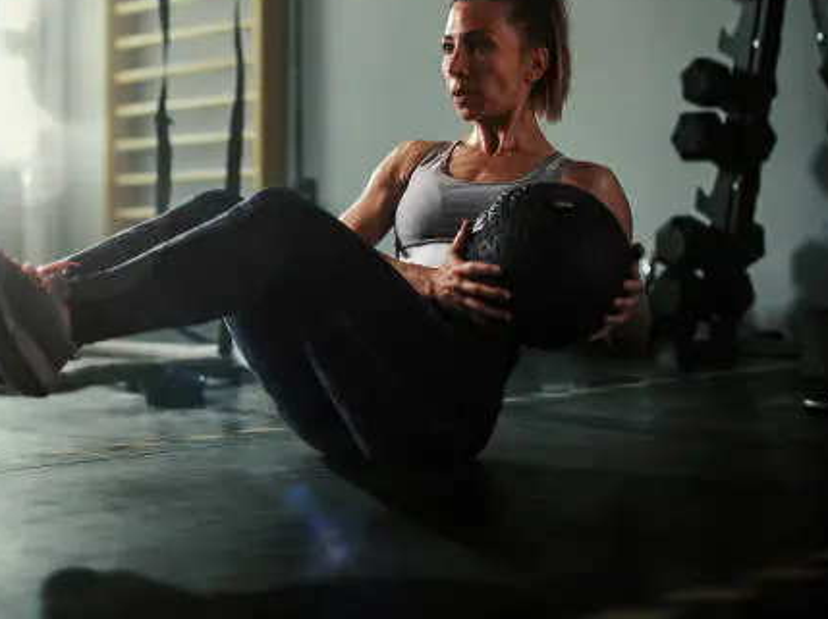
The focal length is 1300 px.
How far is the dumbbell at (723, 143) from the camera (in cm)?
382.2
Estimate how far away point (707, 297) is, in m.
3.854
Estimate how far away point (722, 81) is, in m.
3.797
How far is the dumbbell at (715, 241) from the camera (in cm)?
380.5
